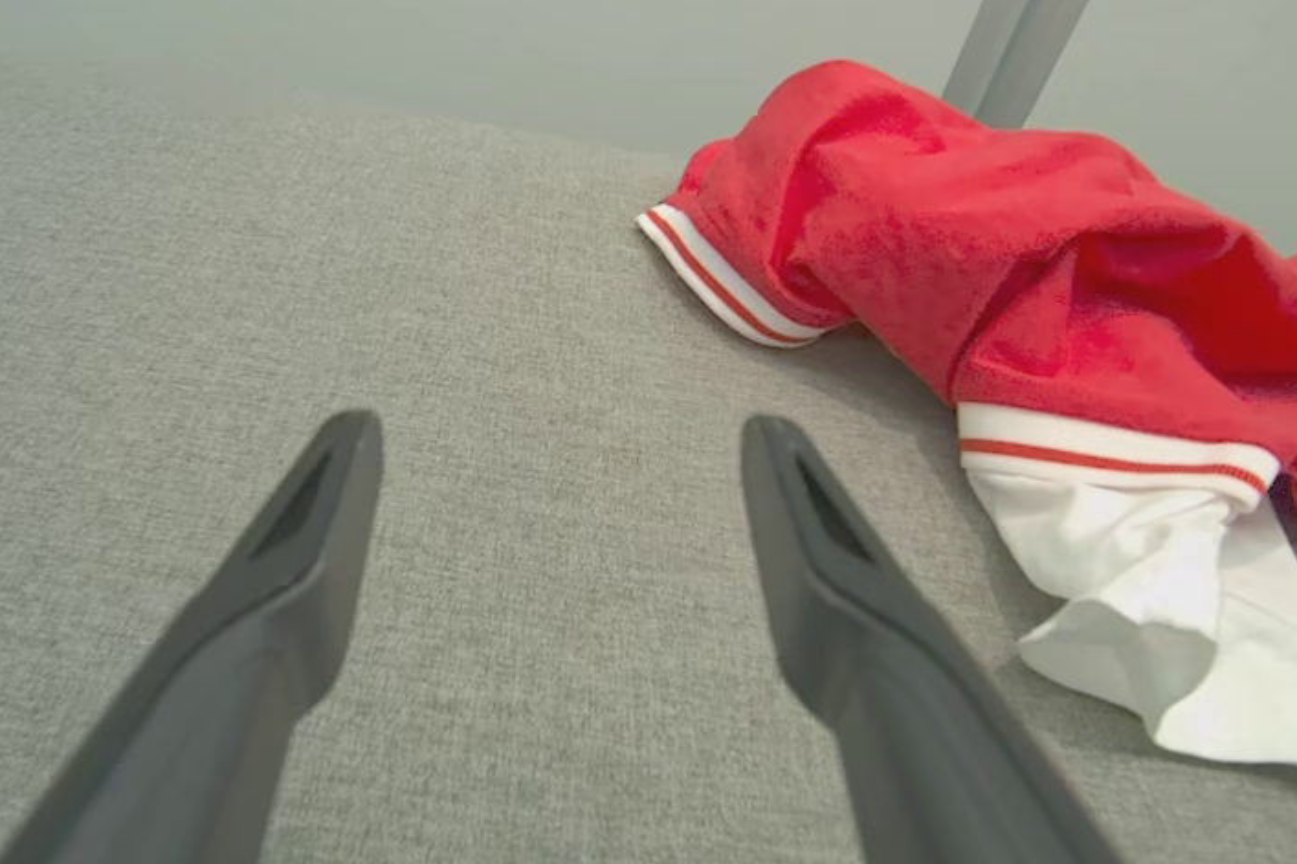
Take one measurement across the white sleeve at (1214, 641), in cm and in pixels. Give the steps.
True size ≈ 7.0 cm
Opposite edges: (1187, 752), (1261, 449)
Apparent size = √((1261 − 1187)² + (752 − 449)²) = 312 px
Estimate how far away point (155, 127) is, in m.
0.342
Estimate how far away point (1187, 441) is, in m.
0.204
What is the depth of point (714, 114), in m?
0.678
